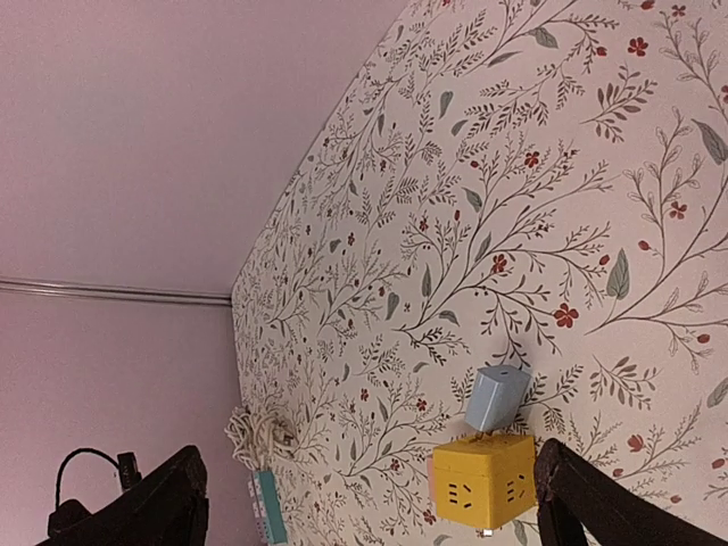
Query: fingers to the cube at (484, 478) how far
I need it in inches. Digits only.
Result: 7.0
